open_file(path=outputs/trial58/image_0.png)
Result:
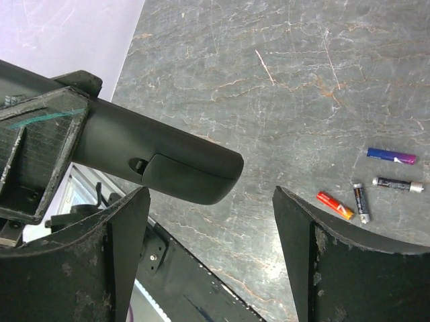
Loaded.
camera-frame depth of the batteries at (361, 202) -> 11.1 inches from the camera.
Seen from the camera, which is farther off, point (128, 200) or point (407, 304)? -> Probably point (128, 200).
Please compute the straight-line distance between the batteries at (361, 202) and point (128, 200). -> Somewhere around 10.1 inches.
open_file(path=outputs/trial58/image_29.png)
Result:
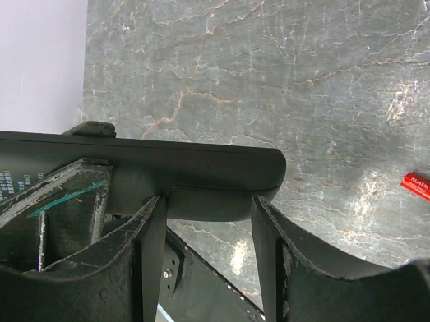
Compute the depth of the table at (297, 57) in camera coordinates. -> Looks like 10.2 inches.
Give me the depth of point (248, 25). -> It's about 11.4 inches away.
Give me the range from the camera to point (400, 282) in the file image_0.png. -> 2.1 inches, roughly.
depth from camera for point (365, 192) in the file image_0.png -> It's roughly 11.3 inches from the lens.
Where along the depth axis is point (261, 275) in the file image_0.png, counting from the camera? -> I'd say 13.8 inches.
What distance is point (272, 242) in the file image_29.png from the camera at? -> Estimated at 3.9 inches.
